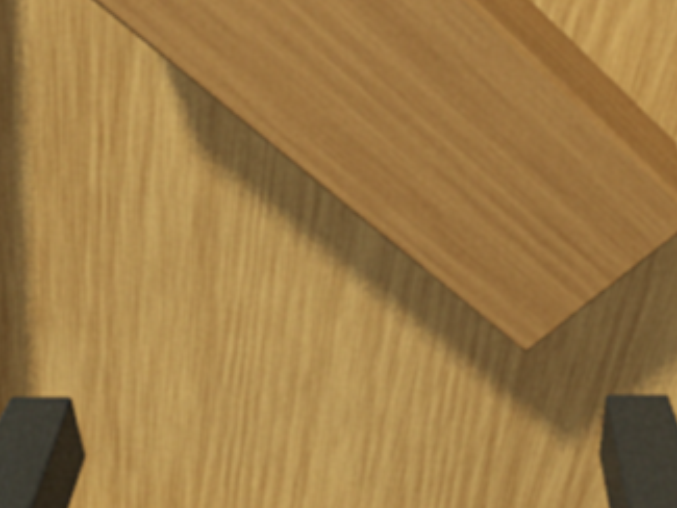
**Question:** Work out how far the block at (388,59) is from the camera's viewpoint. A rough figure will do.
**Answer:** About 14 centimetres.

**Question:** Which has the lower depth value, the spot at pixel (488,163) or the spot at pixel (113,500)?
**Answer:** The spot at pixel (488,163).

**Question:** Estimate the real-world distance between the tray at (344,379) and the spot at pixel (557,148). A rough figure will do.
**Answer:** About 7 centimetres.

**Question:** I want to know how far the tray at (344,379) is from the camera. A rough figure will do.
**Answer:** About 19 centimetres.

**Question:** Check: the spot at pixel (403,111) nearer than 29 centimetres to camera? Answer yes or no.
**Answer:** Yes.

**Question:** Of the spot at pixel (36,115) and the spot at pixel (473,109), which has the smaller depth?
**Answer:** The spot at pixel (473,109).

